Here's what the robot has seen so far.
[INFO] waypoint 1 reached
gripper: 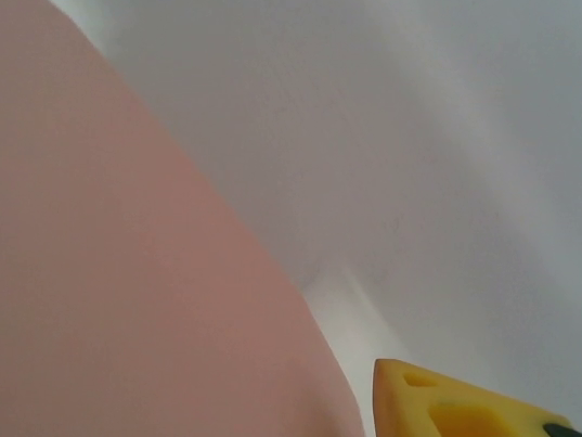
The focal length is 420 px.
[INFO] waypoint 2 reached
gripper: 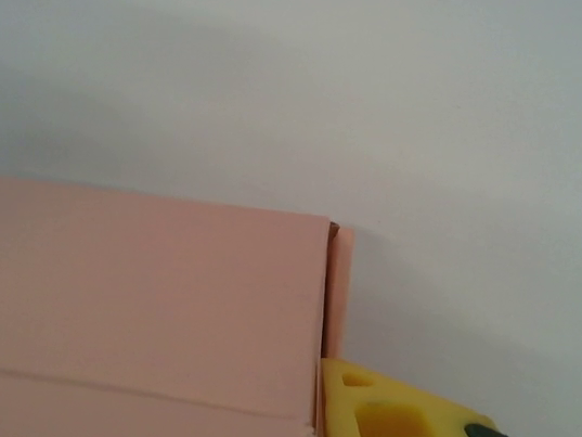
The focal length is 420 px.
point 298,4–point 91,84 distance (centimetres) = 14.1
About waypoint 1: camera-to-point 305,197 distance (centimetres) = 20.3
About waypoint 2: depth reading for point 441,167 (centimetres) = 20.3
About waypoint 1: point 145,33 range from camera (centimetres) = 20.9
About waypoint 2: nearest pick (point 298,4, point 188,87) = point 188,87
